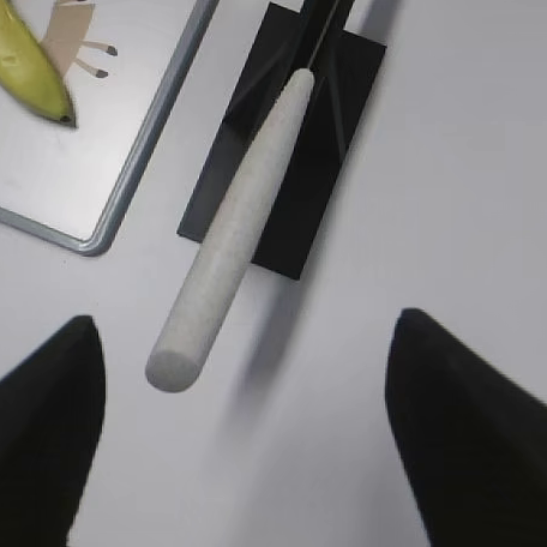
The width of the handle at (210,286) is 18mm.
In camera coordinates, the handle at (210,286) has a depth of 203mm.
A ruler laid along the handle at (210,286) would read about 130mm.
